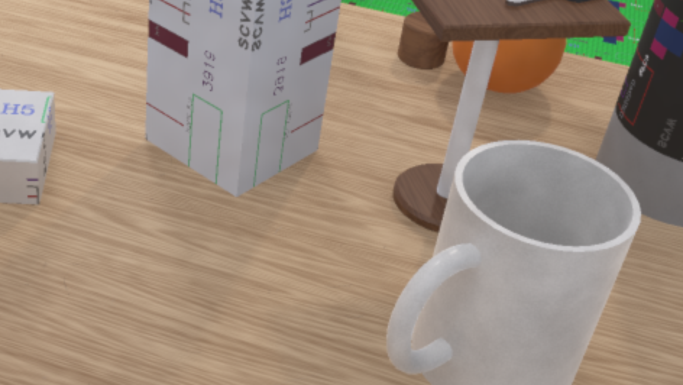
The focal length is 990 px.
the spot at 23,144 depth estimate ... 20 inches
the spot at 379,278 ↔ the mug at 514,284 distance ... 5 inches
the spot at 61,142 depth from viewpoint ... 22 inches
depth of the spot at 459,10 ... 18 inches
less depth (the cylinder at 420,44 vs the mug at 514,284) ... The mug
